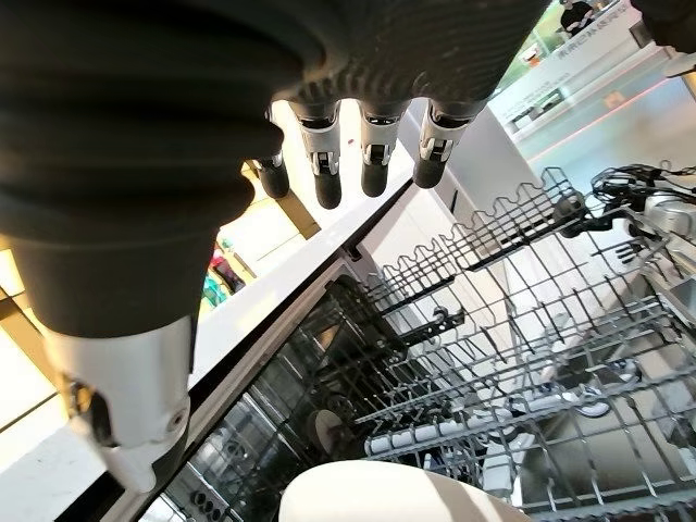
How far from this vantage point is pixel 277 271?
44.1 cm

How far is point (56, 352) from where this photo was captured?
0.065 meters

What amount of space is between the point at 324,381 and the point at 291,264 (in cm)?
18.1

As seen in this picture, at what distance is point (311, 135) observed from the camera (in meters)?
0.152

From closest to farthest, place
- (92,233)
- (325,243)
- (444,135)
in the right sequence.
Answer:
(92,233) → (444,135) → (325,243)

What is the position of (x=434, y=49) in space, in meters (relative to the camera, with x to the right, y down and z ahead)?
(0.022, -0.048, 0.073)

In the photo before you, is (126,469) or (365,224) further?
(365,224)

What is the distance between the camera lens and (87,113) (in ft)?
0.146

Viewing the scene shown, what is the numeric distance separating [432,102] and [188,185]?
10.0 cm

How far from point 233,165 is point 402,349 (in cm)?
57.4

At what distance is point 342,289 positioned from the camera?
620 mm

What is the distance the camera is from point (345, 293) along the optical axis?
24.52 inches

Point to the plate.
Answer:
[370,495]

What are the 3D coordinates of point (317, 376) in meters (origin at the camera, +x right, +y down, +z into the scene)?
(-0.021, 0.144, 0.500)

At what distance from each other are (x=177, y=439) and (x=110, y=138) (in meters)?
0.073

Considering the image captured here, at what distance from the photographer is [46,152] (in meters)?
0.046

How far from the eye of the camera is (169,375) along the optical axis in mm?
74
